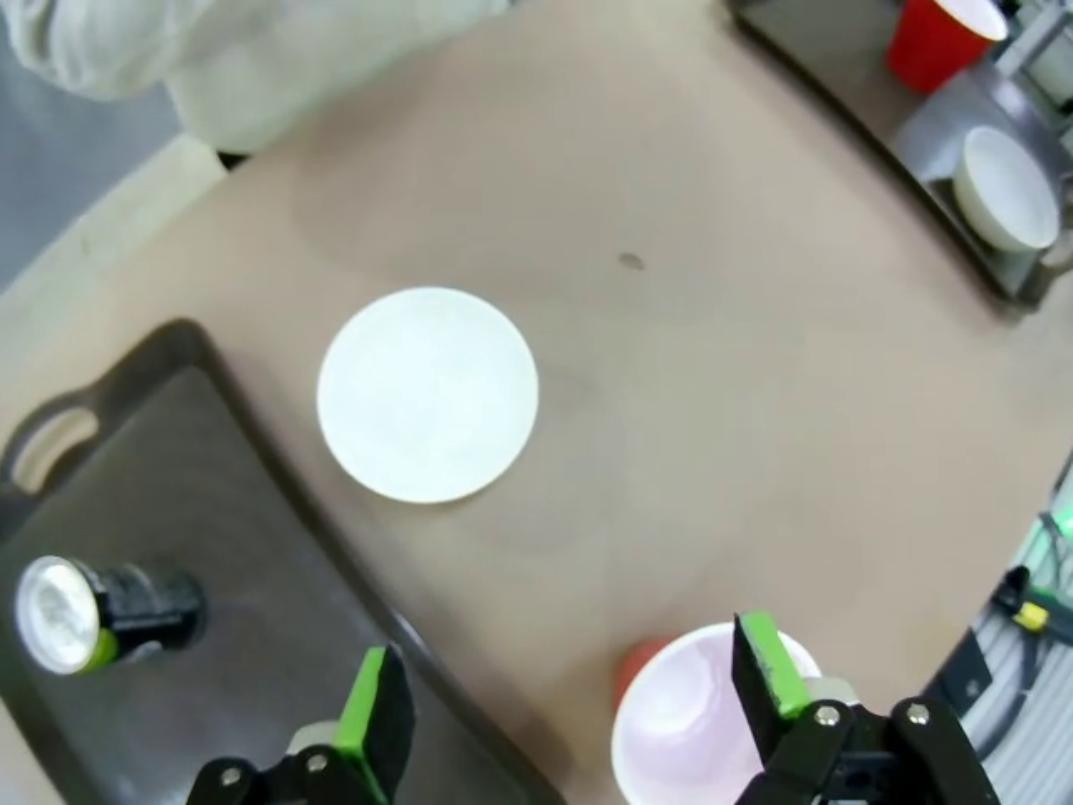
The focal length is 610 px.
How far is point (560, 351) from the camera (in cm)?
36.1
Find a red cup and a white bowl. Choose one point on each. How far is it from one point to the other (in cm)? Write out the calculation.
Red cup: pixel (713, 730), depth ≈ 29.7 cm
White bowl: pixel (428, 394), depth ≈ 30.3 cm
Gap in the image plane ≈ 24.0 cm
Depth gap = 30.3 - 29.7 = 0.6 cm
Total distance = √(gap in the image plane² + depth gap²) = √(24.0² + 0.6²) = 24.0 cm
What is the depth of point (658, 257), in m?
0.381
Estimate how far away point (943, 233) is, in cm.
41.0
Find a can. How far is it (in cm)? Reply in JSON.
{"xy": [84, 612], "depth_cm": 19.7}
